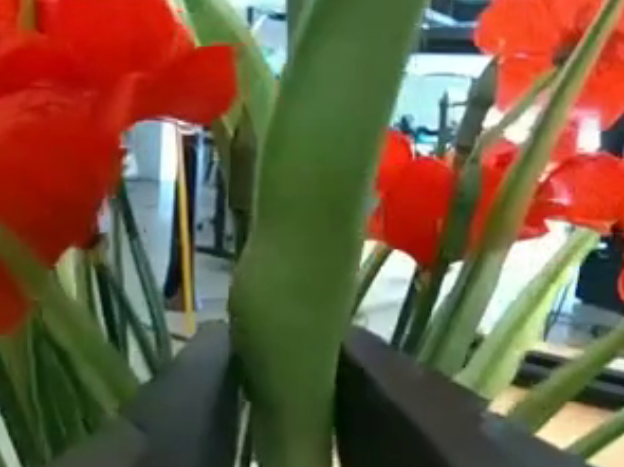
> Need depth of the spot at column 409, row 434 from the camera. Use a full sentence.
The camera sees the spot at column 409, row 434 at a depth of 7.4 centimetres.
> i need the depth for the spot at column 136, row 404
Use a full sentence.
The camera depth at the spot at column 136, row 404 is 7.6 centimetres.
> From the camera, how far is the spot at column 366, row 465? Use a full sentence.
Seen from the camera, the spot at column 366, row 465 lies at a depth of 8.8 centimetres.
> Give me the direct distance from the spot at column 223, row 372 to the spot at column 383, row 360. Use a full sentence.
The straight-line distance between the spot at column 223, row 372 and the spot at column 383, row 360 is 2.2 centimetres.
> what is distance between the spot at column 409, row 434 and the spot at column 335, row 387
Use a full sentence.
The real-world distance between the spot at column 409, row 434 and the spot at column 335, row 387 is approximately 2.8 centimetres.
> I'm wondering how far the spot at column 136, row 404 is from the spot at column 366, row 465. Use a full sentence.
A straight line from the spot at column 366, row 465 to the spot at column 136, row 404 would be 3.1 centimetres long.
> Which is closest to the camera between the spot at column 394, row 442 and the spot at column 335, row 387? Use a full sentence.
Comparing the spot at column 394, row 442 with the spot at column 335, row 387, the nearer to the camera is the spot at column 394, row 442.
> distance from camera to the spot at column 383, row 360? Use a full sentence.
From the viewpoint of this photo, the spot at column 383, row 360 is 9.3 centimetres away.
